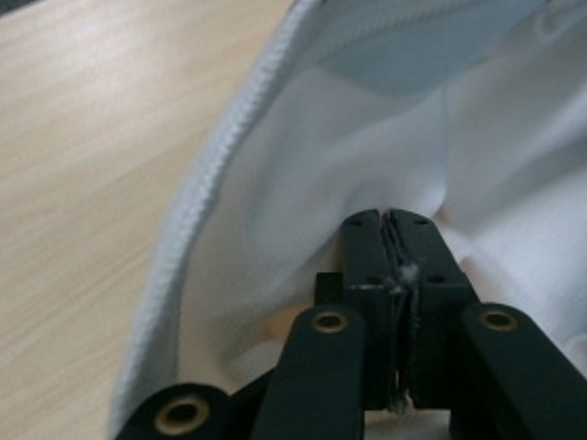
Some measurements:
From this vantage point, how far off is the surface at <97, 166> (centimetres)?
Around 19.0cm.
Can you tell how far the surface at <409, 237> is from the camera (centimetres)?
Around 9.3cm.
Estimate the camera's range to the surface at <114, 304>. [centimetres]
Close to 16.5cm.
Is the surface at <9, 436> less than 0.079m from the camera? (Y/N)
N.
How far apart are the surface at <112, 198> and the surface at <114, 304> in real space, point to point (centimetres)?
Roughly 4.3cm in a straight line.
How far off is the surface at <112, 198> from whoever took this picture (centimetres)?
Somewhere near 18.4cm.
